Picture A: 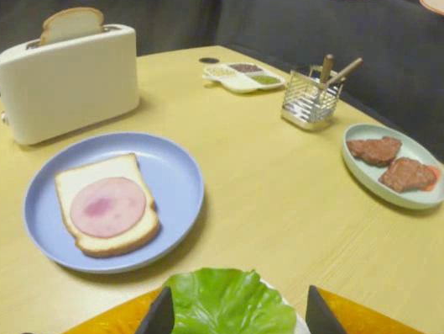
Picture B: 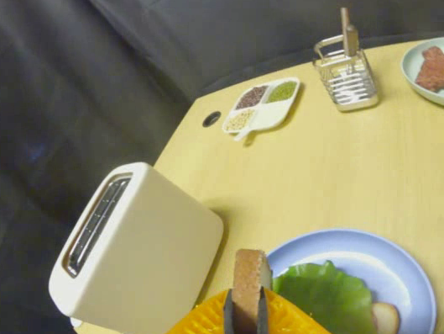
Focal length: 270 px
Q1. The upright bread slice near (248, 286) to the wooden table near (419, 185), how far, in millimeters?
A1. 242

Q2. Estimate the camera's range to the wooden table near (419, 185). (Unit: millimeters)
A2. 247

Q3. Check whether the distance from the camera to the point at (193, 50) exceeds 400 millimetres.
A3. Yes.

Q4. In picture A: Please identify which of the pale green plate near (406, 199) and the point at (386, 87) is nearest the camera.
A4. pale green plate near (406, 199)

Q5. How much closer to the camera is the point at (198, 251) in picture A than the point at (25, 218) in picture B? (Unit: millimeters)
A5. 306

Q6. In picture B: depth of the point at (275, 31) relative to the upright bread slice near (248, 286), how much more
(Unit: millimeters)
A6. 502

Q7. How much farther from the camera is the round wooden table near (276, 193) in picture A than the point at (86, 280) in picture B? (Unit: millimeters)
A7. 129

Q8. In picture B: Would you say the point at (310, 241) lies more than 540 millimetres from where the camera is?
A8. No.

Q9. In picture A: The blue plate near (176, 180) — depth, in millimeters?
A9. 328

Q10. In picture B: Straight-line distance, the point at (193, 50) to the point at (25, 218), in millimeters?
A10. 716

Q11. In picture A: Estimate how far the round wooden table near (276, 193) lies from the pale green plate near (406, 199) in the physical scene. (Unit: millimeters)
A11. 183

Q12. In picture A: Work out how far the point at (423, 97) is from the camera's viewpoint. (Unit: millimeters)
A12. 492

